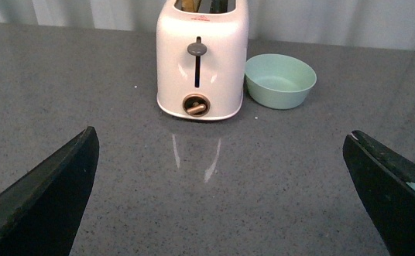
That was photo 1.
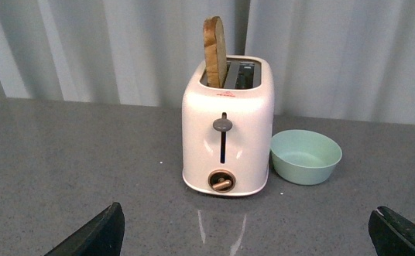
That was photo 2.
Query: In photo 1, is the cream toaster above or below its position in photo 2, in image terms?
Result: Above.
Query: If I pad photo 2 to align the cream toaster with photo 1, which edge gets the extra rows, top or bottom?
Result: Bottom.
